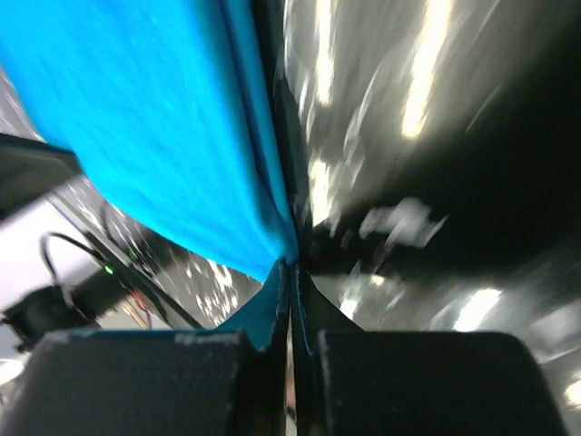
The estimated depth of the point at [113, 31] from the camera is 122 mm.
The estimated depth of the point at [11, 242] from the camera is 693 mm.
The estimated depth of the point at [10, 342] from the camera is 428 mm.
